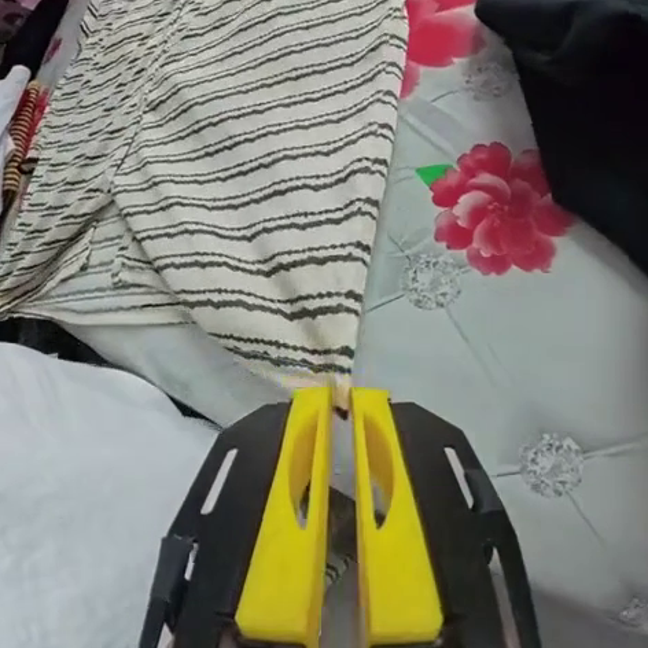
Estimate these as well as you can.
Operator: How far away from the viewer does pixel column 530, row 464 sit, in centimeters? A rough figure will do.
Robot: 21 cm
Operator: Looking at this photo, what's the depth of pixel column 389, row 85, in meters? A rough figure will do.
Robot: 0.28 m
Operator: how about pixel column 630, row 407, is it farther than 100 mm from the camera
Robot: yep
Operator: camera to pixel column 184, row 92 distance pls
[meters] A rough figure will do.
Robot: 0.40 m
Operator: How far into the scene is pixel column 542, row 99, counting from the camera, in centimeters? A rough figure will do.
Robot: 22 cm
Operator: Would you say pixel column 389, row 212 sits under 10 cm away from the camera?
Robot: nope
